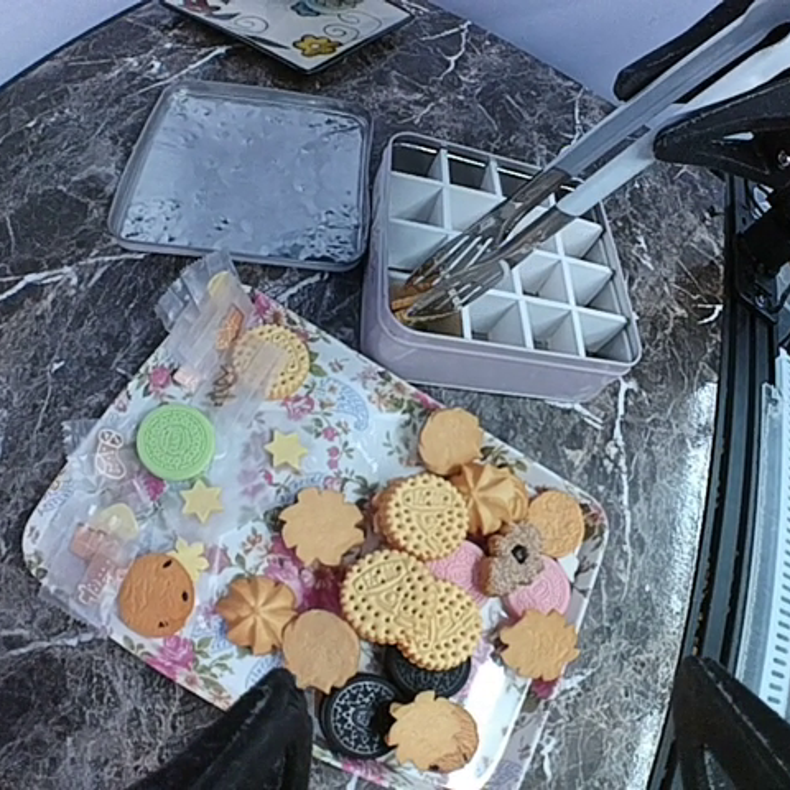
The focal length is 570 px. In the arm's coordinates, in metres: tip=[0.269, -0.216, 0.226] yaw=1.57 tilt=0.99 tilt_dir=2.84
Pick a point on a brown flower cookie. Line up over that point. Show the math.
Brown flower cookie: pixel (157, 593)
Going straight down, the gripper lands at: (336, 685)
Gap right in the picture ~ -0.093 m
Gap up in the picture ~ 0.035 m
Picture right, in the arm's axes = (cos(yaw), sin(yaw)) = (cos(1.57), sin(1.57)) = (0.001, 1.000)
Picture up, in the arm's axes = (-sin(yaw), cos(yaw)) = (-1.000, 0.001)
Move = gap right * picture right + gap up * picture up = -0.093 * (0.001, 1.000) + 0.035 * (-1.000, 0.001) = (-0.035, -0.093) m
Target = tip + move = (0.269, -0.216) + (-0.035, -0.093) = (0.234, -0.309) m
Length of the move = sqrt((-0.035)**2 + (-0.093)**2) = 0.099 m
Lined up already (within 0.02 m)? 0.099 >= 0.02, so no
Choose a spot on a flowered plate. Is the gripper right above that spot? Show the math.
Flowered plate: pixel (357, 418)
Going straight down, the gripper lands at: (336, 685)
Gap right in the picture ~ 0.005 m
Gap up in the picture ~ 0.155 m
Picture right, in the arm's axes = (cos(yaw), sin(yaw)) = (cos(1.57), sin(1.57)) = (0.001, 1.000)
Picture up, in the arm's axes = (-sin(yaw), cos(yaw)) = (-1.000, 0.001)
Move = gap right * picture right + gap up * picture up = 0.005 * (0.001, 1.000) + 0.155 * (-1.000, 0.001) = (-0.155, 0.005) m
Target = tip + move = (0.269, -0.216) + (-0.155, 0.005) = (0.114, -0.211) m
Length of the move = sqrt((-0.155)**2 + 0.005**2) = 0.155 m
Lined up (within 0.02 m)? 0.155 >= 0.02, so no
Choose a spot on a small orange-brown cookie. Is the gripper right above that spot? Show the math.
Small orange-brown cookie: pixel (432, 736)
Going straight down, the gripper lands at: (336, 685)
Gap right in the picture ~ 0.050 m
Gap up in the picture ~ -0.025 m
Picture right, in the arm's axes = (cos(yaw), sin(yaw)) = (cos(1.57), sin(1.57)) = (0.001, 1.000)
Picture up, in the arm's axes = (-sin(yaw), cos(yaw)) = (-1.000, 0.001)
Move = gap right * picture right + gap up * picture up = 0.050 * (0.001, 1.000) + (-0.025) * (-1.000, 0.001) = (0.025, 0.050) m
Target = tip + move = (0.269, -0.216) + (0.025, 0.050) = (0.294, -0.166) m
Length of the move = sqrt(0.025**2 + 0.050**2) = 0.056 m
Lined up (within 0.02 m)? 0.056 >= 0.02, so no
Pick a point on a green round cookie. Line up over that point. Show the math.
Green round cookie: pixel (175, 435)
Going straight down, the gripper lands at: (336, 685)
Gap right in the picture ~ -0.098 m
Gap up in the picture ~ 0.120 m
Picture right, in the arm's axes = (cos(yaw), sin(yaw)) = (cos(1.57), sin(1.57)) = (0.001, 1.000)
Picture up, in the arm's axes = (-sin(yaw), cos(yaw)) = (-1.000, 0.001)
Move = gap right * picture right + gap up * picture up = -0.098 * (0.001, 1.000) + 0.120 * (-1.000, 0.001) = (-0.120, -0.098) m
Target = tip + move = (0.269, -0.216) + (-0.120, -0.098) = (0.149, -0.314) m
Length of the move = sqrt((-0.120)**2 + (-0.098)**2) = 0.155 m
Lined up already (within 0.02 m)? 0.155 >= 0.02, so no
